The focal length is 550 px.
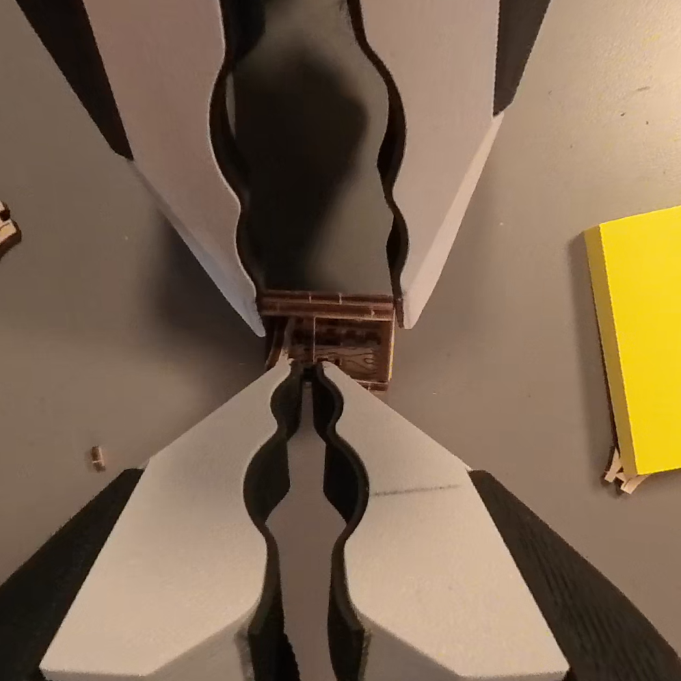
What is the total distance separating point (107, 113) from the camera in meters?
0.12

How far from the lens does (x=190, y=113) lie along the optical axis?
11.9 cm

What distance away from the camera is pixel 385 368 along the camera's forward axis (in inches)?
6.18

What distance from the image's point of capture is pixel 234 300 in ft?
0.51

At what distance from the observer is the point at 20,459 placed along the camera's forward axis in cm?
16.9

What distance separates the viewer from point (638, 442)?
17.1 centimetres

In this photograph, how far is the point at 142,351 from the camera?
0.17 metres

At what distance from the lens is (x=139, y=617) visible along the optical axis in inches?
2.55

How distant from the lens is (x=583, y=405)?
0.18 meters
